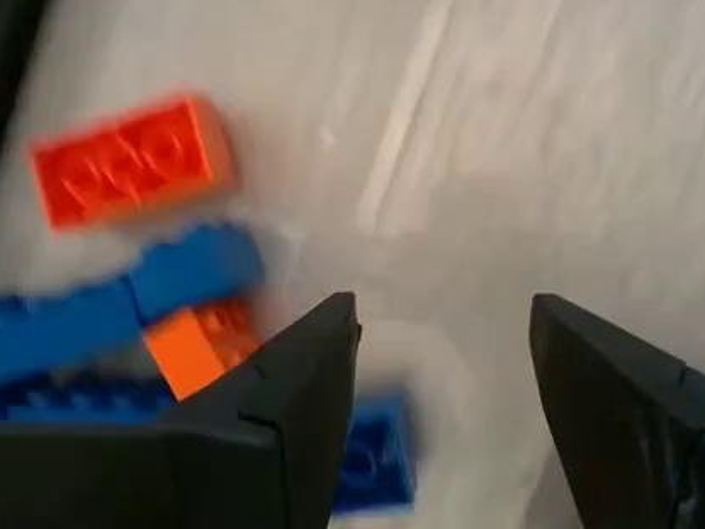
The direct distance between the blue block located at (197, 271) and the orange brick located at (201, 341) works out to 0.02 m.
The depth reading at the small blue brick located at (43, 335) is 0.18 m.
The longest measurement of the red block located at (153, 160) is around 0.07 m.
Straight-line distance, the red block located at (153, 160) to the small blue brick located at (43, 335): 0.07 m.
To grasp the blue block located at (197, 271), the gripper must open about 0.02 m.
